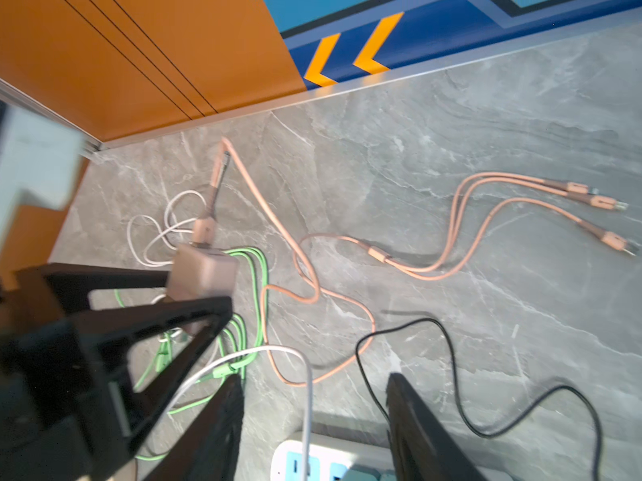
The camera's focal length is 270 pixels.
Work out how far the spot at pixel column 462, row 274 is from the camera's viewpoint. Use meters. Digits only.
0.265
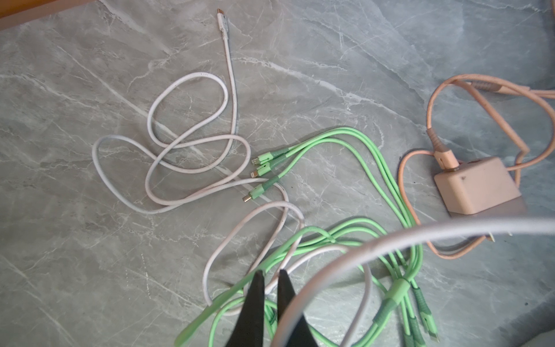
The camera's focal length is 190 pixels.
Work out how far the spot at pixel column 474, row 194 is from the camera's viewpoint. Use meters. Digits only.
0.153
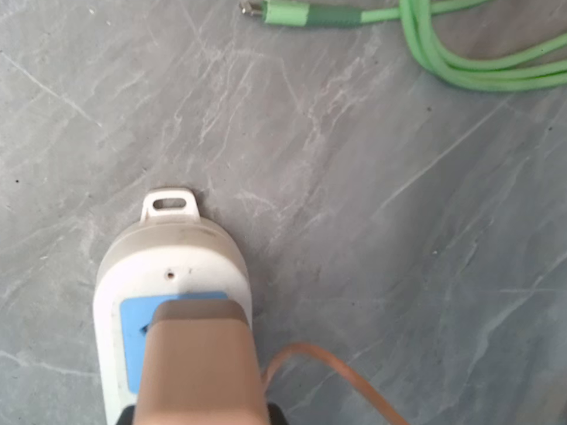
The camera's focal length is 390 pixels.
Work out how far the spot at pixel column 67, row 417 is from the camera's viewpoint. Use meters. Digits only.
0.154
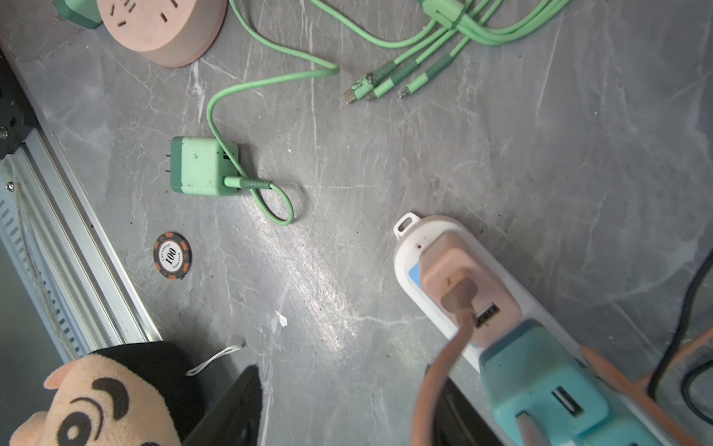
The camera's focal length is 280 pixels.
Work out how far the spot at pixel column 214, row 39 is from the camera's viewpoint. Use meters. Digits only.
0.223
